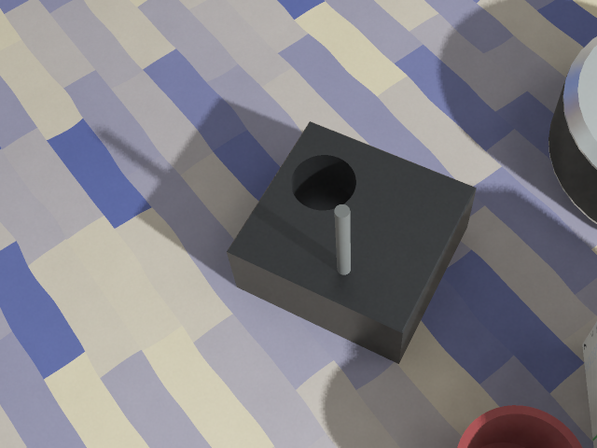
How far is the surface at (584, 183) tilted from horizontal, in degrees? 90
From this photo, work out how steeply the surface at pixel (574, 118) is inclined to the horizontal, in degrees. 45
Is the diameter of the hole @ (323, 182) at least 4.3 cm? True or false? False
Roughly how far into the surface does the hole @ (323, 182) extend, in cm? 2.0
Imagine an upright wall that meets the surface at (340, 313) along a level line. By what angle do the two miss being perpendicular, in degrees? 90
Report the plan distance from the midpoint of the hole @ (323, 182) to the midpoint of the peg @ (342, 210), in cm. 3.4
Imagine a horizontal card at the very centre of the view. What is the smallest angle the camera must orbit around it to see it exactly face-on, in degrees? 30
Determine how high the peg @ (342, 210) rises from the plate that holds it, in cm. 3.7
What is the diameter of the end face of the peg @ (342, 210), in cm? 0.4
